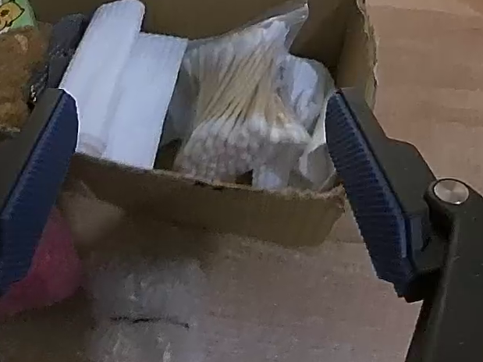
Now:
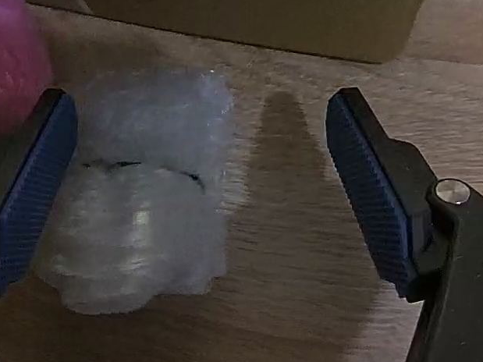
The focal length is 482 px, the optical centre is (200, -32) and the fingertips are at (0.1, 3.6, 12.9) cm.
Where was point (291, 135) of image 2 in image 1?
[243, 295]
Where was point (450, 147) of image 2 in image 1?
[355, 305]
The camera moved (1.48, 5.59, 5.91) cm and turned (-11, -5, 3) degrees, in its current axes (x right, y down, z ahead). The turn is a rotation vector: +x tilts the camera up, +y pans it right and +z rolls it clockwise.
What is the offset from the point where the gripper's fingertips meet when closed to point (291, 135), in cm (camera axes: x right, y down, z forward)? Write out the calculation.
Match in image 1: (243, 295)
Lens distortion: too large to triangulate
Estimated depth: about 14.0 cm
Right of the camera: about 2.8 cm
Down from the camera: about 5.1 cm
Offset = (right, down, depth) - fingertips = (2.8, 5.1, 14.0) - (0.1, 3.6, 12.9) = (2.7, 1.5, 1.1) cm
If I closed now, would that point be between the fingertips? maybe
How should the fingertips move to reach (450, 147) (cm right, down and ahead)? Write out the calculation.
Match in image 1: (355, 305)
Lens distortion: too large to triangulate
Estimated depth: about 12.7 cm
Right of the camera: about 7.8 cm
Down from the camera: about 5.5 cm
Offset = (right, down, depth) - fingertips = (7.8, 5.5, 12.7) - (0.1, 3.6, 12.9) = (7.7, 1.9, -0.2) cm
If I closed now, would that point be between the fingertips? no
